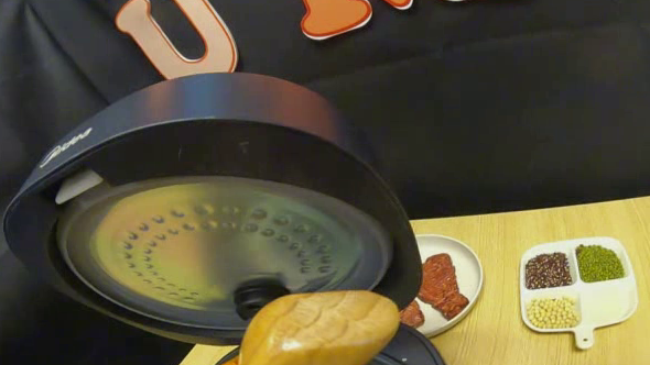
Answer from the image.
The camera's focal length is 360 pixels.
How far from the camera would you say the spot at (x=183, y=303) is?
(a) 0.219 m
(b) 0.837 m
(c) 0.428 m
(a) 0.219 m
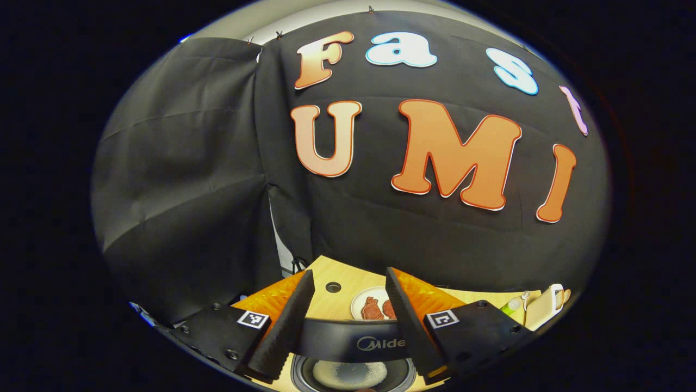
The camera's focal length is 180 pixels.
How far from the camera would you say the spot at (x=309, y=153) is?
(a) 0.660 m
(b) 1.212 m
(a) 0.660 m
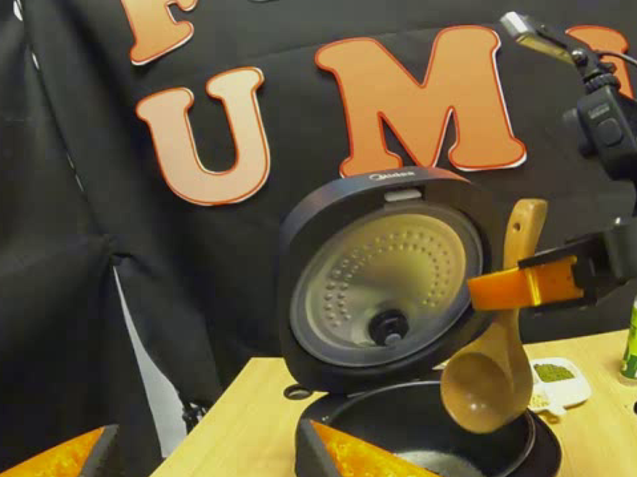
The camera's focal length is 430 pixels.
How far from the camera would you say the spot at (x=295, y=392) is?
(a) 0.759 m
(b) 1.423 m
(a) 0.759 m
